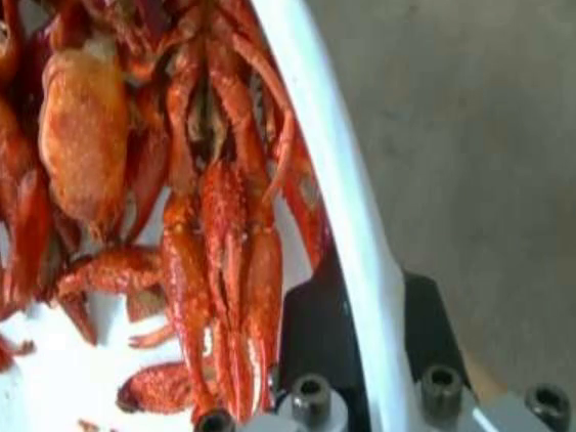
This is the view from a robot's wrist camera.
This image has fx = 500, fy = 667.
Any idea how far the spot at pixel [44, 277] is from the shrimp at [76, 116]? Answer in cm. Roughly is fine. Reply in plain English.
The segment joining the spot at pixel [44, 277] and the shrimp at [76, 116] has a length of 5 cm.
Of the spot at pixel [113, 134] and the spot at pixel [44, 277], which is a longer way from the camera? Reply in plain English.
Seen from the camera, of the spot at pixel [113, 134] and the spot at pixel [44, 277] the further one is the spot at pixel [44, 277].
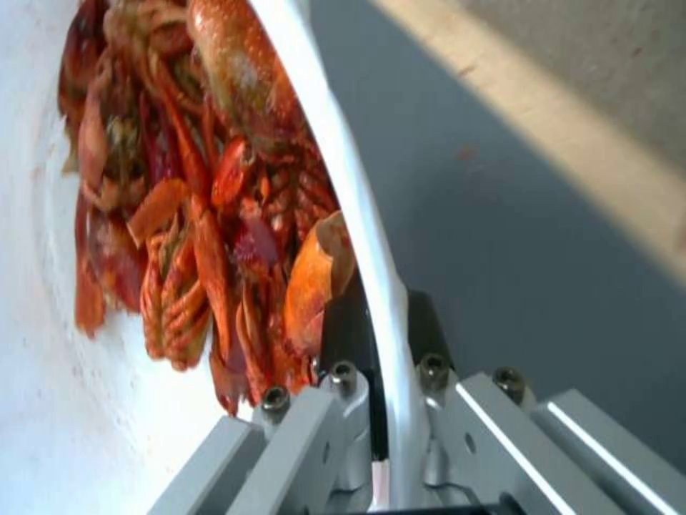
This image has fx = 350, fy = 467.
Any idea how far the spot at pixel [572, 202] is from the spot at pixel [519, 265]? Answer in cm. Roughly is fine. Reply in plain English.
The segment joining the spot at pixel [572, 202] and the spot at pixel [519, 265] has a length of 3 cm.
